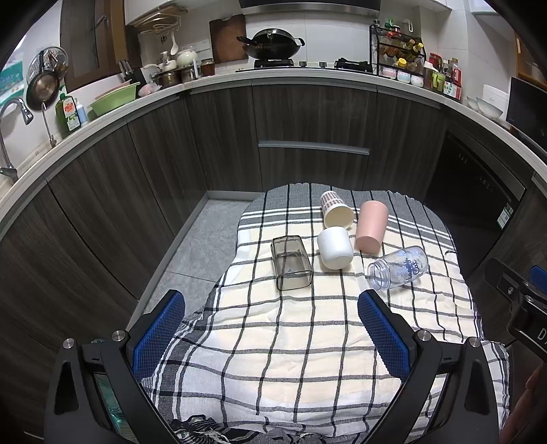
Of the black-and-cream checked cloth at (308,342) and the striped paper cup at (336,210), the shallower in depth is the black-and-cream checked cloth.
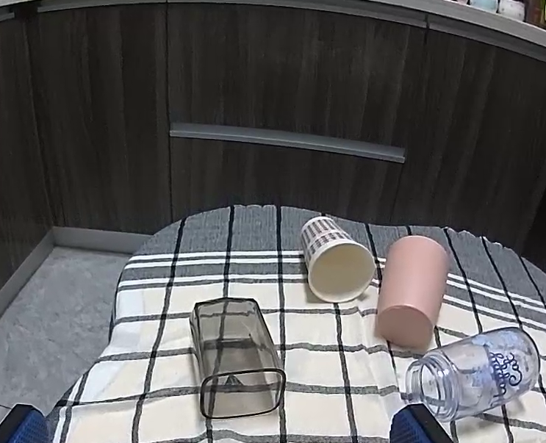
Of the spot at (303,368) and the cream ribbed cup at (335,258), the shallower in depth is the spot at (303,368).
